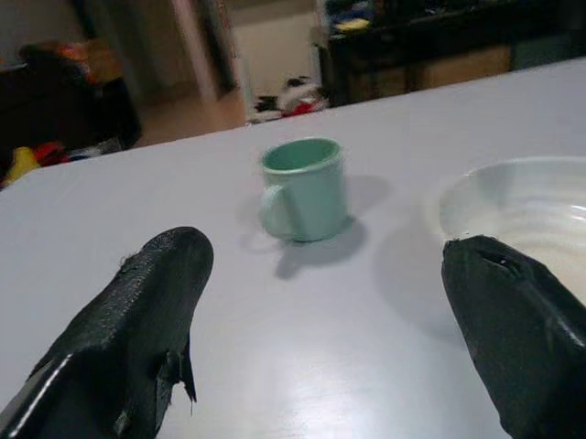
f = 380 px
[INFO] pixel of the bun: not visible
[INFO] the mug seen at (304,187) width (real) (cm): 7.7
